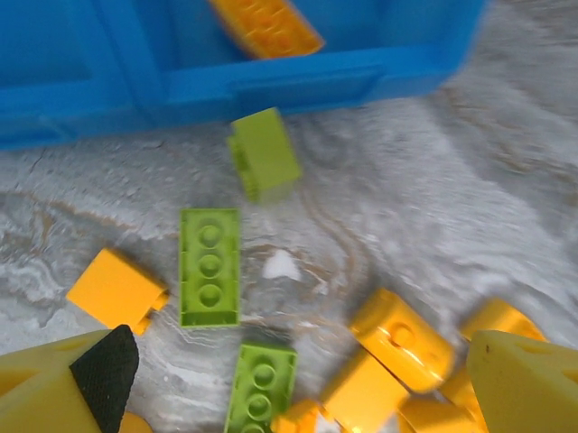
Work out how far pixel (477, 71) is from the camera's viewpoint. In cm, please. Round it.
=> Close to 23 centimeters.
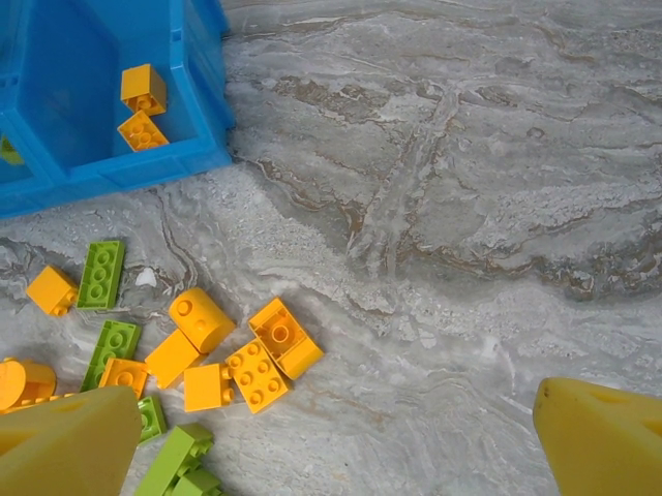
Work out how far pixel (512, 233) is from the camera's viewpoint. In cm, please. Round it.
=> Close to 33 centimeters.
